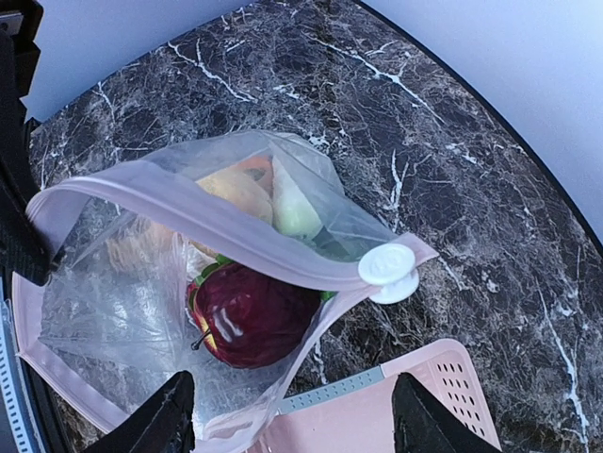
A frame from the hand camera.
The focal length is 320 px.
Q1. Do your fingertips sit right of the white slider located at 388,266? Answer yes or no.
A1. no

Q2. Should the gripper translate right or left in the image frame to increase separation from the pink slotted basket located at 346,417?
A2. left

Q3. Relative to where the pink slotted basket located at 346,417 is, is the white slider located at 388,266 farther from the lens or closer to it?
A3. closer

Q4. Down or up in the picture: which way must the pink slotted basket located at 346,417 go to end up at the white slider located at 388,266?
A4. up

